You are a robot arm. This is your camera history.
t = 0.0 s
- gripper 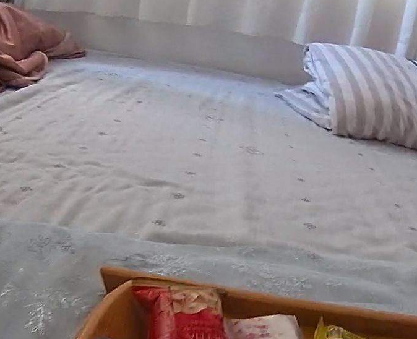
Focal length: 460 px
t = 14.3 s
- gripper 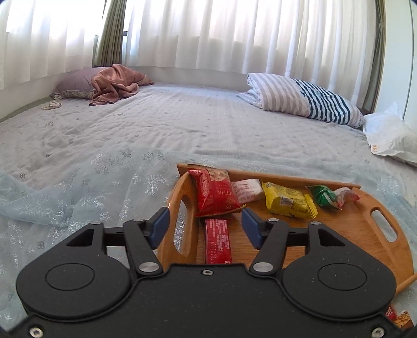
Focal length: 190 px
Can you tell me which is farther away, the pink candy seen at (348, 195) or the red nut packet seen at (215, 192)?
The pink candy.

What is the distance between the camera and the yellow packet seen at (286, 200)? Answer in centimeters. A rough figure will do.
24 cm.

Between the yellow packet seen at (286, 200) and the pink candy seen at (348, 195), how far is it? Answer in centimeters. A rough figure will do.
14 cm.

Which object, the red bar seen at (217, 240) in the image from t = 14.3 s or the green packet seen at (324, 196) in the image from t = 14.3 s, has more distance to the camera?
The green packet.

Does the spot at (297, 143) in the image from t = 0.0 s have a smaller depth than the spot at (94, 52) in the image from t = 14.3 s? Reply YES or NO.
YES.

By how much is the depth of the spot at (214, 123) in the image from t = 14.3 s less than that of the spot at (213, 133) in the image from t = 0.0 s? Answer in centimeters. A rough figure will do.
19 cm.

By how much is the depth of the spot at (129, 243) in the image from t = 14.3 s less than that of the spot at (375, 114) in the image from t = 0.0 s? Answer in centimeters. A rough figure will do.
93 cm.

